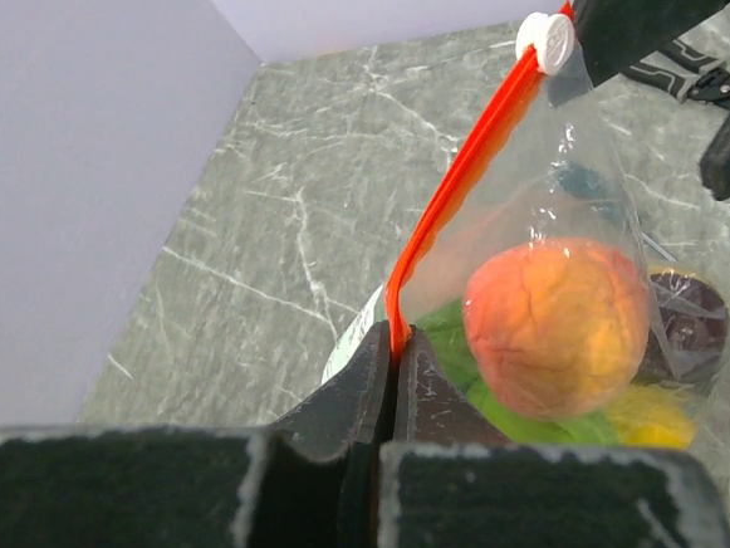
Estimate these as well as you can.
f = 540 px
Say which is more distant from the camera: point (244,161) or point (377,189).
point (244,161)
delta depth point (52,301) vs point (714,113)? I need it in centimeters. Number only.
19.1
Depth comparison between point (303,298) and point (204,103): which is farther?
point (204,103)
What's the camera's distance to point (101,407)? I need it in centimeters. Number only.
64.3
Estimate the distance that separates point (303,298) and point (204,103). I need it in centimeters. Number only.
37.9
